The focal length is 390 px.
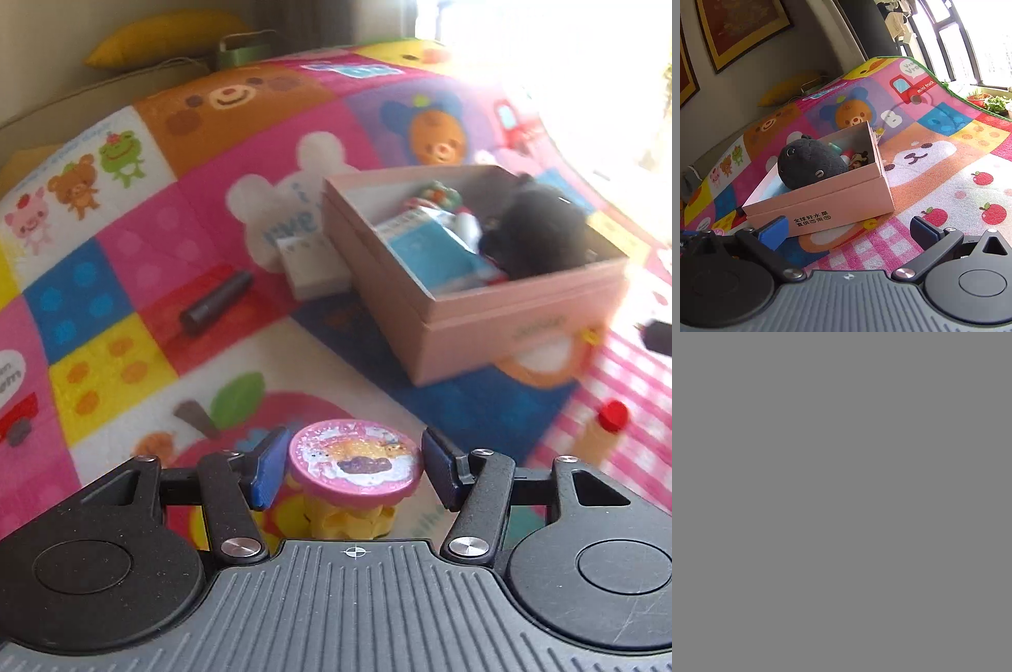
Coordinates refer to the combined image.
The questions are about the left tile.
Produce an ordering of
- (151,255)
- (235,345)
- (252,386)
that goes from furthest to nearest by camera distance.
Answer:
(151,255) > (235,345) > (252,386)

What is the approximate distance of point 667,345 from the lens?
14.8 centimetres

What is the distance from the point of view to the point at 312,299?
1.001ft

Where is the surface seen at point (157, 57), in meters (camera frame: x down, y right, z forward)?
(-0.647, -0.424, 0.652)

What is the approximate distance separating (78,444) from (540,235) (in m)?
0.323

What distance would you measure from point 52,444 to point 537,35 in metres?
2.743

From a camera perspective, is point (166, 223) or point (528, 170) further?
point (528, 170)

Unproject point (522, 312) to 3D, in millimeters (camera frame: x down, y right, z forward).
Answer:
(-15, 116, 221)

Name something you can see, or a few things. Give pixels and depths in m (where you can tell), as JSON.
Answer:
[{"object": "pink box", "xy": [482, 310], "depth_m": 0.209}, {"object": "pink-lidded toy cup", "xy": [356, 458]}]

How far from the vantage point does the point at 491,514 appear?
7.0 cm

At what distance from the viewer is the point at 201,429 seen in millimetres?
219

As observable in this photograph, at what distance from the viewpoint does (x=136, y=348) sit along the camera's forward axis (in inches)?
10.70

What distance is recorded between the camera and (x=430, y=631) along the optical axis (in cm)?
4.0

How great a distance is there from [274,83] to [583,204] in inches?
17.74

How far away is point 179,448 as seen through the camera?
0.209 metres

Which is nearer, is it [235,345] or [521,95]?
[235,345]

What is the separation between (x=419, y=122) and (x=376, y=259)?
0.833 ft

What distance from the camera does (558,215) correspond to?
0.654 feet
